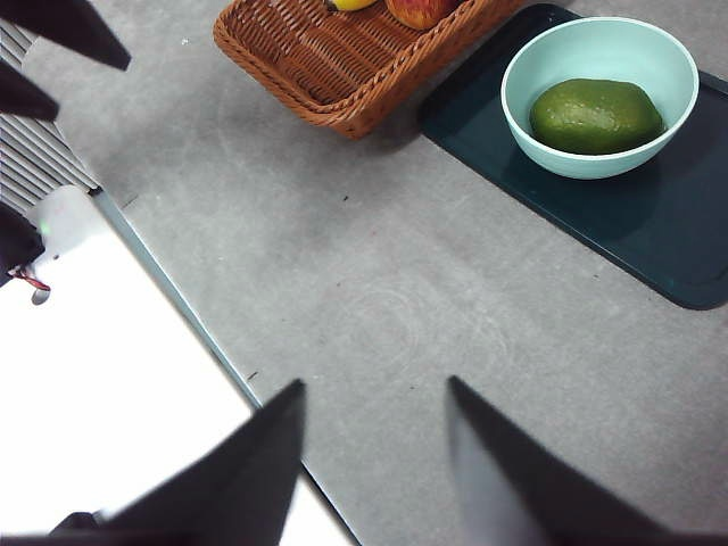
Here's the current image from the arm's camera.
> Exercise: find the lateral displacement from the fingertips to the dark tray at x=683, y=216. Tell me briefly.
20.5 centimetres to the right, approximately.
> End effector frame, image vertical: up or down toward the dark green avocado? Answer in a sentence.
The gripper should go up.
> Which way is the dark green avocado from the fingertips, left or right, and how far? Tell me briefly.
14.4 centimetres to the right or so.
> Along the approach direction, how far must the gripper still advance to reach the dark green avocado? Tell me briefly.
24.5 centimetres or so.
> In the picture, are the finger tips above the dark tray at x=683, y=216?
No.
